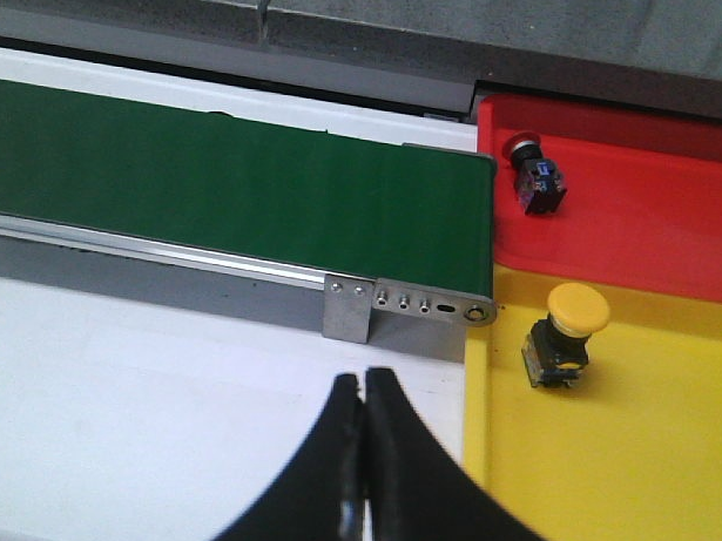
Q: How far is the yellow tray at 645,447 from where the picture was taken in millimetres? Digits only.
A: 382
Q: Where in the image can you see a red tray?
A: 645,196
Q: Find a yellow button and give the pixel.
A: 566,329
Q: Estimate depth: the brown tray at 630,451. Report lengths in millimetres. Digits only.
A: no brown tray in this image
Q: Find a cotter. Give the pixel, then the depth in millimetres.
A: not in the image
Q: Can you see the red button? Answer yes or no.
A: yes
